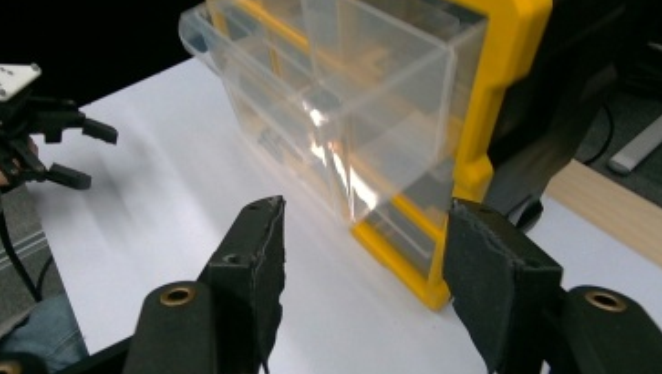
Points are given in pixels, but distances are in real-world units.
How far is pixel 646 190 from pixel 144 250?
66.51 inches

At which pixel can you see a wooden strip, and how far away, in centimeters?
(633, 216), 46.8 centimeters

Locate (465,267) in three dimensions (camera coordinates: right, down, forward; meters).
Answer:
(0.030, 0.018, 0.089)

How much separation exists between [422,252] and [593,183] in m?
0.314

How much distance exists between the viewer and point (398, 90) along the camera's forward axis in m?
0.180

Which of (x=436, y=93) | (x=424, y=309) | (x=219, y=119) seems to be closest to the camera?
(x=436, y=93)

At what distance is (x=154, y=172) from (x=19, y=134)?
162 millimetres

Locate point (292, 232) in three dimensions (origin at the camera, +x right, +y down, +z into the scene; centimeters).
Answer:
(-4.6, 5.4, 47.0)

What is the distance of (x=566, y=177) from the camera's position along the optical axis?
51.3 centimetres

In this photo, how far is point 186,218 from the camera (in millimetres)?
501

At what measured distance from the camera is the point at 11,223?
1347 millimetres

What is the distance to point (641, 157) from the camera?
150.1 centimetres

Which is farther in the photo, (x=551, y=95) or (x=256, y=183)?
(x=256, y=183)

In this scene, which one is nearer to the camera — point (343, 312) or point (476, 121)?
point (476, 121)

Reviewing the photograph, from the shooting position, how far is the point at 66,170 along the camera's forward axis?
17.31 inches

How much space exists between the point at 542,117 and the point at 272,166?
1.195ft

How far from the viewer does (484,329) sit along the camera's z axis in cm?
8.1

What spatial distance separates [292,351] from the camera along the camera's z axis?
1.242ft
